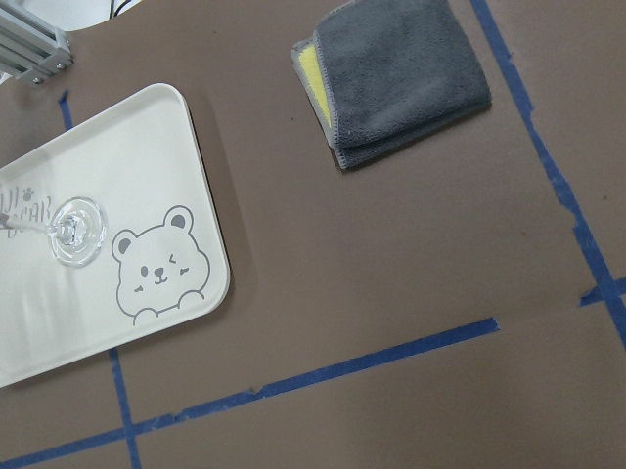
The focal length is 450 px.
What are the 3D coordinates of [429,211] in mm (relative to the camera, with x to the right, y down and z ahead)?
(86, -16, 336)

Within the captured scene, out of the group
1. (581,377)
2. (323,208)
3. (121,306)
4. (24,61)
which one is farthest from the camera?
(24,61)

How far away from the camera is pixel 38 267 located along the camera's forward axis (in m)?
0.461

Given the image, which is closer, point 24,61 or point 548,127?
point 548,127

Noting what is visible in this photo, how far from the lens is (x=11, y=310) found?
466 mm

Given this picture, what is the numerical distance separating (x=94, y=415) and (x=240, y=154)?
27.4 centimetres

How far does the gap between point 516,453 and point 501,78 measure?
0.261 m

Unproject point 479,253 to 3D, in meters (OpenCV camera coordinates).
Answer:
(0.117, 0.015, 0.320)

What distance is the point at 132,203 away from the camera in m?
0.431

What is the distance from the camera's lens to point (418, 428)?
31.9 centimetres

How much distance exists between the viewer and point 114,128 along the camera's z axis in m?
0.451

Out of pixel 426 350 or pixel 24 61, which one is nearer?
pixel 426 350

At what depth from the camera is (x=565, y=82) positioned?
31.6cm

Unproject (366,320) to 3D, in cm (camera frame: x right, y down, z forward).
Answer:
(3.9, 6.7, 34.1)

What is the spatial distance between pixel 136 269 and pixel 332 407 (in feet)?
0.714

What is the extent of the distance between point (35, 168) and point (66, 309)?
159mm

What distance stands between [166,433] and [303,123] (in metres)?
0.289

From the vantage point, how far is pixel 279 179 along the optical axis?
382mm

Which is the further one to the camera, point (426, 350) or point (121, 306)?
point (121, 306)

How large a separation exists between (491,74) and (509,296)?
0.163 meters

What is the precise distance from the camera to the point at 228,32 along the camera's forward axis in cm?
42.1

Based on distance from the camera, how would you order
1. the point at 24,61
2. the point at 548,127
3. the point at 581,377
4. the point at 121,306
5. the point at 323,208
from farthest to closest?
the point at 24,61 > the point at 121,306 > the point at 323,208 > the point at 548,127 > the point at 581,377

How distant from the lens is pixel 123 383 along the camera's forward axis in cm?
40.8
